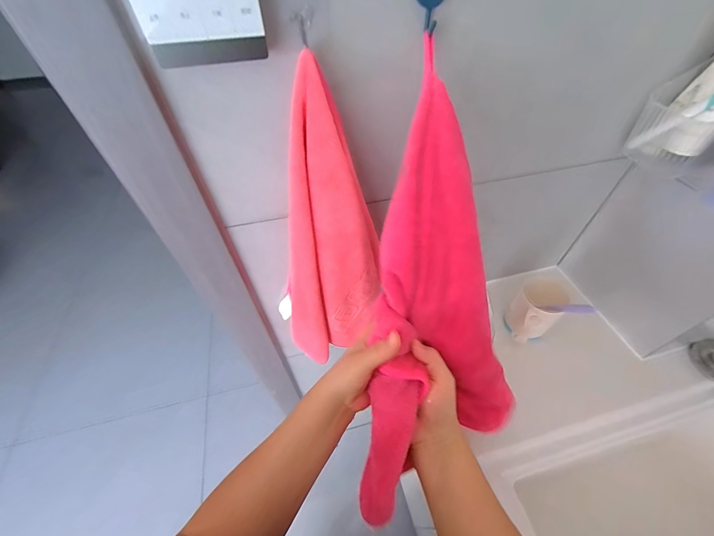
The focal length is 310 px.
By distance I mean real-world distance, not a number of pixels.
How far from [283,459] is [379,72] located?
16.77 inches

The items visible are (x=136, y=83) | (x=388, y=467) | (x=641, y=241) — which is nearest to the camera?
(x=136, y=83)

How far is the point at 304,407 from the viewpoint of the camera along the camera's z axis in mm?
337

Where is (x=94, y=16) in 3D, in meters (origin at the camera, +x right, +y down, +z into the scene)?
(-0.184, -0.176, 0.214)

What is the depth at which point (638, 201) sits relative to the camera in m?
0.505

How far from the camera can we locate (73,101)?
0.240 meters

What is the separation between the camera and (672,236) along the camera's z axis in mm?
471

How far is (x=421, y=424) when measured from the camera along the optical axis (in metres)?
0.316

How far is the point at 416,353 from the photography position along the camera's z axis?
0.316 metres

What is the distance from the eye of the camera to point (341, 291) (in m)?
0.453

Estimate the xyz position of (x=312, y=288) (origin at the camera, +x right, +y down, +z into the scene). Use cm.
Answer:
(-6.4, 3.0, 43.5)

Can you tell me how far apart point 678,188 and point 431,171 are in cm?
41.2

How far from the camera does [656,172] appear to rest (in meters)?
0.452

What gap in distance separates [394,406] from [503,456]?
29.7 centimetres

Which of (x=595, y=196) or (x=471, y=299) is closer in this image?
(x=471, y=299)

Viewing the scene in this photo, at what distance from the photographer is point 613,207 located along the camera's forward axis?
0.551 m

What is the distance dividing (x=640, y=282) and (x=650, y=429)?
0.243 metres

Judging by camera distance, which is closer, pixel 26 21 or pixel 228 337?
pixel 26 21

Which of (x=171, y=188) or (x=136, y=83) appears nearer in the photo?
(x=136, y=83)

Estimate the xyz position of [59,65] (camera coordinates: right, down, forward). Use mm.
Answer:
(-215, -146, 221)

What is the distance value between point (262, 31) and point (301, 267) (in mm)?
256

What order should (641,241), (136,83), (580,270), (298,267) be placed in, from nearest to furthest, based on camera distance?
(136,83), (298,267), (641,241), (580,270)

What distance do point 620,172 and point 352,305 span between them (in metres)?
0.505
